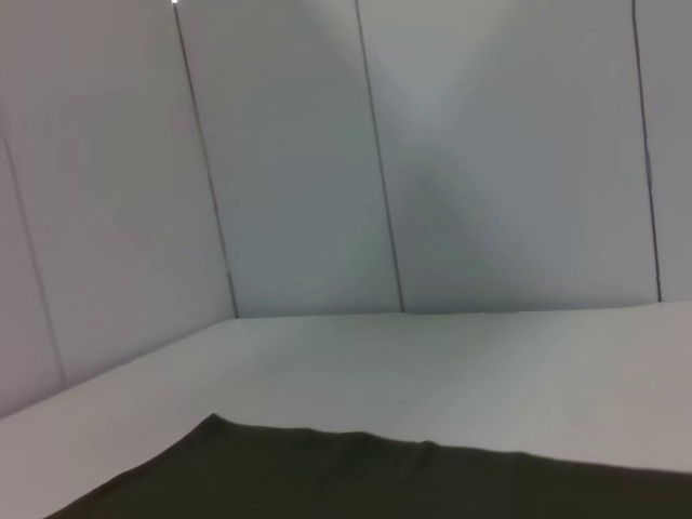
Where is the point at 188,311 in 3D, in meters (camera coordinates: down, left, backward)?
(0.089, 0.295, -1.182)

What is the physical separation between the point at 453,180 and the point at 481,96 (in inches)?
5.08

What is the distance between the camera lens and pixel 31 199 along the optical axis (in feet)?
3.081

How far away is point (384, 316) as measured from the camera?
1095mm

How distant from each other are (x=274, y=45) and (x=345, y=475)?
2.590ft

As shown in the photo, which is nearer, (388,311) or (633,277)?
(633,277)

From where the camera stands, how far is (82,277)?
1.005 metres

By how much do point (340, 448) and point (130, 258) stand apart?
60.7cm

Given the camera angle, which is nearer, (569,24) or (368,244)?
(569,24)

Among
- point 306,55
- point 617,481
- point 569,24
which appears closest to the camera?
point 617,481

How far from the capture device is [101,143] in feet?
3.419

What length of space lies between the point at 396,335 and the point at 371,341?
0.040 meters

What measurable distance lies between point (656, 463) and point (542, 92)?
574 millimetres

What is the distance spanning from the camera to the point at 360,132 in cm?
106.9

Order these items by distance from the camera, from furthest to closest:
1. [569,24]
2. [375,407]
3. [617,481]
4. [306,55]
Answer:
[306,55], [569,24], [375,407], [617,481]

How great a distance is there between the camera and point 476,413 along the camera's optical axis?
2.127 ft

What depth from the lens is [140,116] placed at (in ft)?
3.637

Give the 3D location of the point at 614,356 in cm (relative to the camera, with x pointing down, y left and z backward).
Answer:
(10.6, -29.5, -74.4)

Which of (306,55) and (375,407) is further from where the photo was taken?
(306,55)

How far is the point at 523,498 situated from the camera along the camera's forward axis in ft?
1.583

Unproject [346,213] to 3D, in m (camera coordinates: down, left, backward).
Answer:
(-0.083, 0.010, -1.112)

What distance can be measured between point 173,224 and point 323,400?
544 millimetres

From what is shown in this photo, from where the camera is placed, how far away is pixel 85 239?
1.011 m
